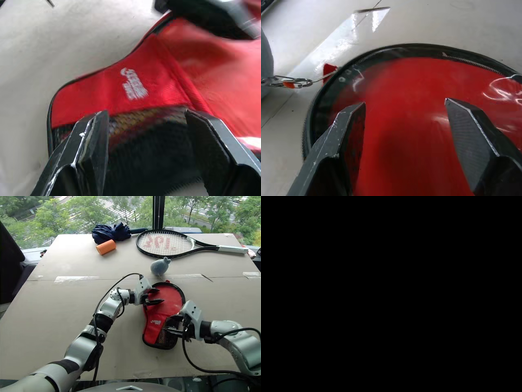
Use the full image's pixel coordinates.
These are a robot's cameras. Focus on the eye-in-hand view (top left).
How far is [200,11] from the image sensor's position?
4.57 inches

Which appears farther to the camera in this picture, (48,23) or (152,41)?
(48,23)

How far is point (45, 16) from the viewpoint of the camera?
10.06 inches

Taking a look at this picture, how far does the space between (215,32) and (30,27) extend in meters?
0.266

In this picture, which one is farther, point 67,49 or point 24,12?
point 24,12

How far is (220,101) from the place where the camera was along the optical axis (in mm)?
109

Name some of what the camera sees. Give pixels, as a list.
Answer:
- black mesh pocket (154, 159)

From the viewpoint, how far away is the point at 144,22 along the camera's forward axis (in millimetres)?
193

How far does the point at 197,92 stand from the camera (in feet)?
0.376

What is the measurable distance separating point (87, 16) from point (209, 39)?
0.562 ft

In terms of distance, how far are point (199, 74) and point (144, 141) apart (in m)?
0.066

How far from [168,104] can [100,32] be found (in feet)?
0.466

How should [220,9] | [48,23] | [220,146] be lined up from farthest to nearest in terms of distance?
[48,23] → [220,9] → [220,146]

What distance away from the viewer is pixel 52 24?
242mm

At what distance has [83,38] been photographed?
0.210 meters

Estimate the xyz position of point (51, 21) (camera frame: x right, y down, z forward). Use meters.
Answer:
(-0.119, -0.118, 0.246)

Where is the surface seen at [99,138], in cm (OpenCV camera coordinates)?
(-1.3, 1.8, 7.3)

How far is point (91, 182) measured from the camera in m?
0.063
